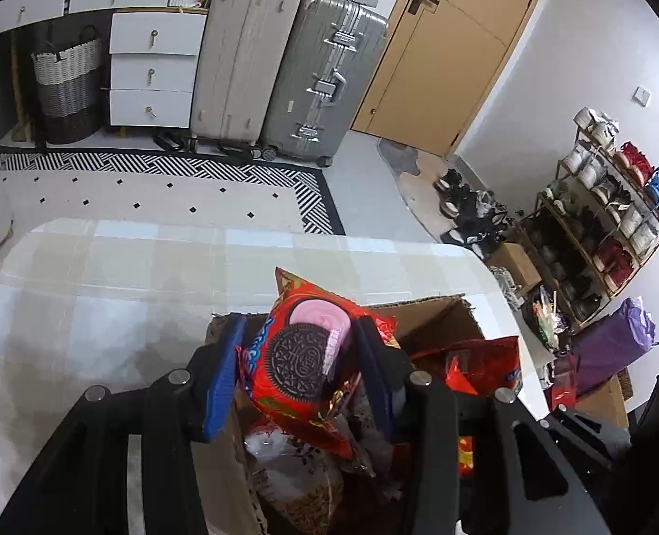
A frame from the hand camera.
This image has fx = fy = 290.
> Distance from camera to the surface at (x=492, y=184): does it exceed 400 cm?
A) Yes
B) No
B
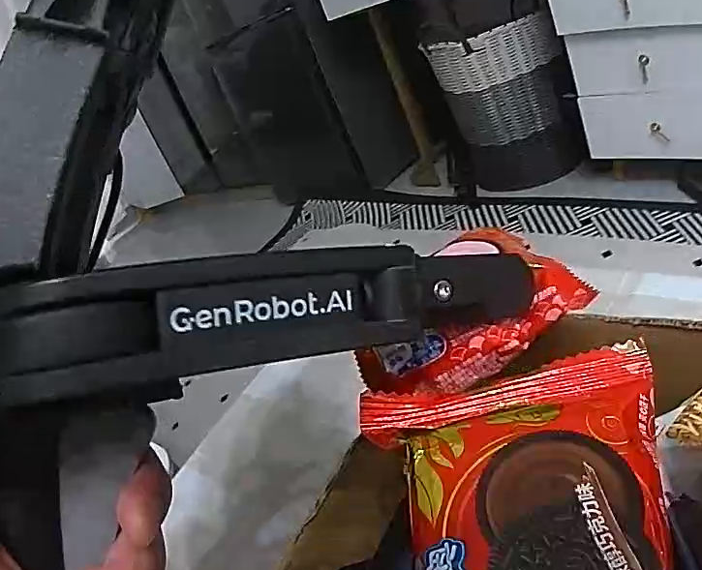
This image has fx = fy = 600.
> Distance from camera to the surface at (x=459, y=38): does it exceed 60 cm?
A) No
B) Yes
B
